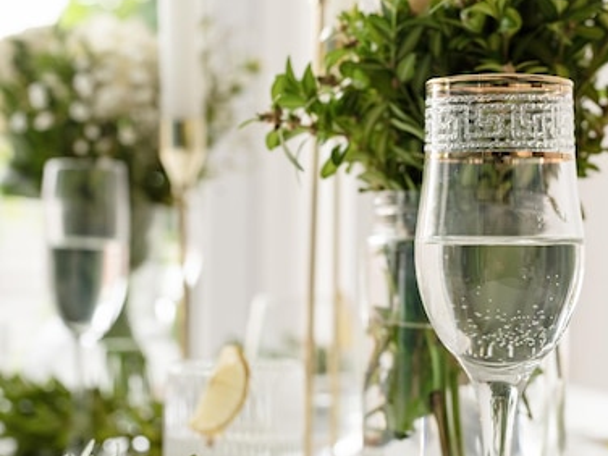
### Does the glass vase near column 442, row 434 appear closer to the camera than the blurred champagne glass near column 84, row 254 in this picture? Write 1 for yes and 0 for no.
1

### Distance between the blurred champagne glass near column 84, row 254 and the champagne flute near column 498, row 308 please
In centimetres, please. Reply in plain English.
49.2cm

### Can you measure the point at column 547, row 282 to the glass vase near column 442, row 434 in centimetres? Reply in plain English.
Looks like 14.4cm.

